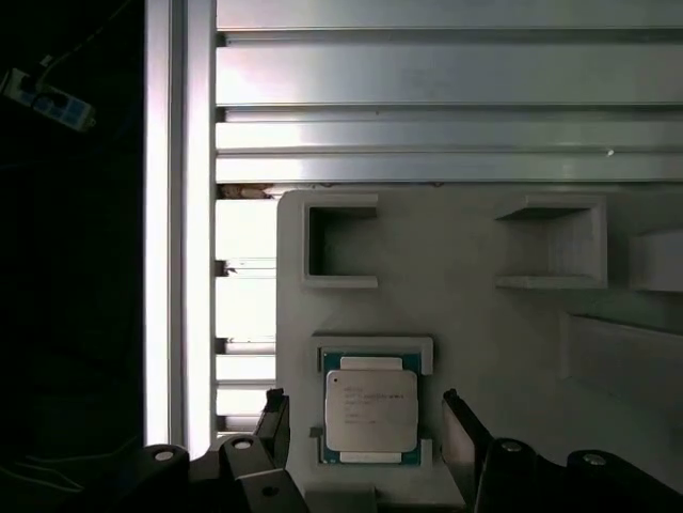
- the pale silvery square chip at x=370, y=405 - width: 4 centimeters.
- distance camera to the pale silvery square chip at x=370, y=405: 19 centimeters.
